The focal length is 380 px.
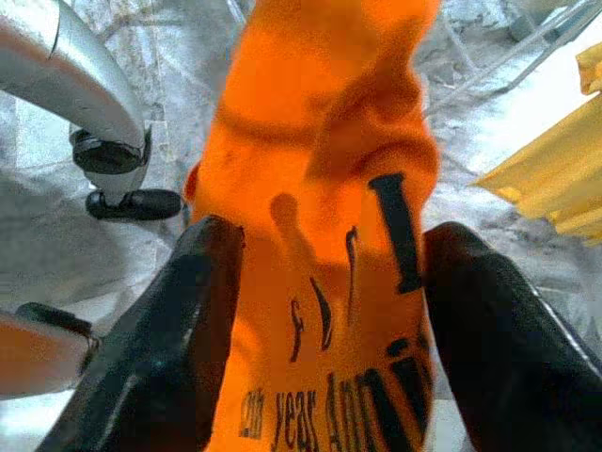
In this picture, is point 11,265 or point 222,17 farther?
point 222,17

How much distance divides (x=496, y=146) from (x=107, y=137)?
106.9 centimetres

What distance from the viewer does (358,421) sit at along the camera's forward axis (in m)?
0.074

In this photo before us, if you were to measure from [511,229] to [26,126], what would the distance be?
1225 mm

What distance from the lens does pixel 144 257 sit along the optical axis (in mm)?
789

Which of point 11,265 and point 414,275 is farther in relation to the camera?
point 11,265

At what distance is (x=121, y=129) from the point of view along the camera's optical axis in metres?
0.439

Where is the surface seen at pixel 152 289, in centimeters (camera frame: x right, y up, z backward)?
(-2.6, -1.2, -6.7)

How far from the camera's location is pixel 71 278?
747 millimetres

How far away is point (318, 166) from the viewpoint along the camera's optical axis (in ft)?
0.324

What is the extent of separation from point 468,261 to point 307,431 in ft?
0.224

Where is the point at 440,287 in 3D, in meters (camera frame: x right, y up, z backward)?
(0.029, -0.014, -0.078)

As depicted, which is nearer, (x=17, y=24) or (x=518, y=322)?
(x=518, y=322)

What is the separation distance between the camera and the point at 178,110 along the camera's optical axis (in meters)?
0.922

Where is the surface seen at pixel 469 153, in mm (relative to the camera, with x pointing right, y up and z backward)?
(488, 198, -1096)

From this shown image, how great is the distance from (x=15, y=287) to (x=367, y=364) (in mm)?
862

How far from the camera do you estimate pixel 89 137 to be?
0.460 m

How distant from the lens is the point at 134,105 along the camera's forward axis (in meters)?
0.433

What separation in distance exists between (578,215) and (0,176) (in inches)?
49.90

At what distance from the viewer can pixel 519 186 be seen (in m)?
0.901

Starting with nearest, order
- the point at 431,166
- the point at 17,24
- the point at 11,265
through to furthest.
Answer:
the point at 431,166 → the point at 17,24 → the point at 11,265

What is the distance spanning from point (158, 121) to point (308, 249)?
89.7cm

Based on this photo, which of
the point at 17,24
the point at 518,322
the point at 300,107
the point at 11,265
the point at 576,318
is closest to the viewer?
the point at 518,322
